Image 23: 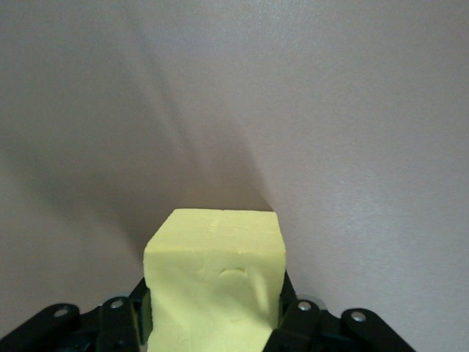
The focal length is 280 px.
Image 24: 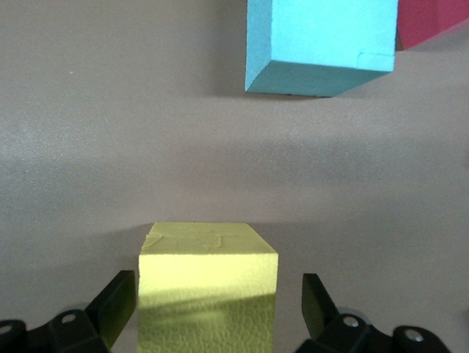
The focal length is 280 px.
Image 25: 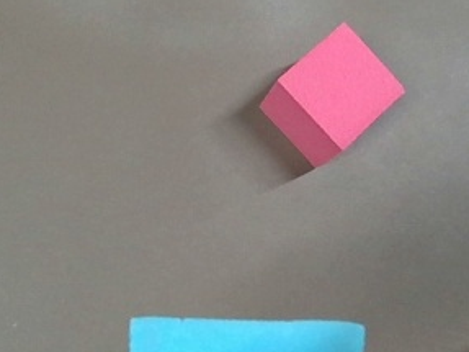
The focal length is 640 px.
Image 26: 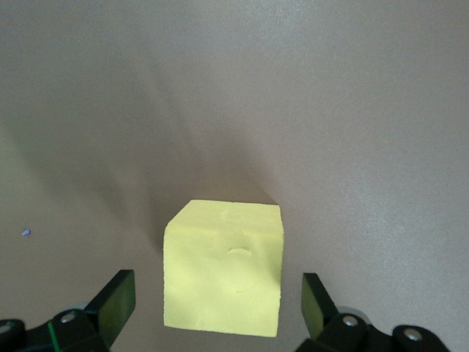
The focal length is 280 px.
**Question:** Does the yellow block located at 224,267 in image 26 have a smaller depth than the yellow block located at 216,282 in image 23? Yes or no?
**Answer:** No

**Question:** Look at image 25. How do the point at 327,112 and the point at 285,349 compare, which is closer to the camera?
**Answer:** The point at 285,349

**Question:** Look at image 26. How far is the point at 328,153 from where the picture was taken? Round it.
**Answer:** 8 inches

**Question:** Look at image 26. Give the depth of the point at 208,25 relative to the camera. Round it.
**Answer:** 7 inches

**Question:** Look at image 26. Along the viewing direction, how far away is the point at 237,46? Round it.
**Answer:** 7 inches

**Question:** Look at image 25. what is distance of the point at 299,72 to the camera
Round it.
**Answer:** 15 inches

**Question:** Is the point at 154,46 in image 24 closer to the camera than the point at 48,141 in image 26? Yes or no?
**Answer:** Yes

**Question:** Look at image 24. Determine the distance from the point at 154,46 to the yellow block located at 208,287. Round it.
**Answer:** 6 inches

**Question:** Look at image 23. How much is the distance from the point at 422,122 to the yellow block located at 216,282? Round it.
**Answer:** 6 inches

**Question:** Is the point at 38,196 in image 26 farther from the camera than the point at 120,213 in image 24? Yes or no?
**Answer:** Yes

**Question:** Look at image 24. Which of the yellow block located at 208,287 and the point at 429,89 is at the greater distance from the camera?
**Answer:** The point at 429,89

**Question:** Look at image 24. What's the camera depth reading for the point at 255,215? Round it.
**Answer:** 7 inches

